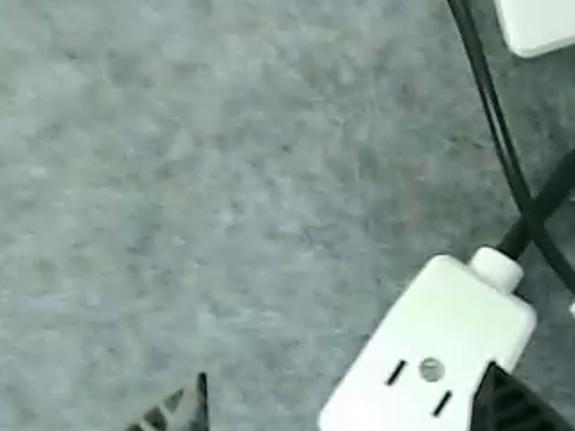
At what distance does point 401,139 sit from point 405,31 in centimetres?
2.8

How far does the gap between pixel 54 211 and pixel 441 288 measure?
0.11 m

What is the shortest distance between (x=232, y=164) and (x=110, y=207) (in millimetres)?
36

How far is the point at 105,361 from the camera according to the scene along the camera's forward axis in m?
0.21

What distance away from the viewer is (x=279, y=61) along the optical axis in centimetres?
21.5

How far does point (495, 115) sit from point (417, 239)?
35 millimetres

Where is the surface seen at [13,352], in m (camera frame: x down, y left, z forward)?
(0.037, 0.075, 0.220)

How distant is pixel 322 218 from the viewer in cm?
20.7

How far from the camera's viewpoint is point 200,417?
113 mm

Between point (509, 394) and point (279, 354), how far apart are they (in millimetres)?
96

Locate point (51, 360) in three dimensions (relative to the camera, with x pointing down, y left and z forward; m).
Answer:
(0.039, 0.064, 0.217)

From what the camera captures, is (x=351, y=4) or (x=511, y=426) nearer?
(x=511, y=426)

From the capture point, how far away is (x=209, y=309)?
210 mm

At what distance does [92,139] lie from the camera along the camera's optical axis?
223mm

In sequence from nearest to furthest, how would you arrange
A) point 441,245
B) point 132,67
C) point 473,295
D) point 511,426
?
point 511,426
point 473,295
point 441,245
point 132,67

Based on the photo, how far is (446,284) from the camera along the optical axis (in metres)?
0.18

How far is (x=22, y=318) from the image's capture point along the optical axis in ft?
0.72

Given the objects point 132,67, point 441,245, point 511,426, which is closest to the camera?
point 511,426

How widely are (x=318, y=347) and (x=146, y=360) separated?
0.05 meters

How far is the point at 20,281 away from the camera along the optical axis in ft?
0.73

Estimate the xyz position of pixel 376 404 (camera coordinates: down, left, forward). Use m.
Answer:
(0.042, -0.020, 0.176)

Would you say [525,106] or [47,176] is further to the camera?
[47,176]
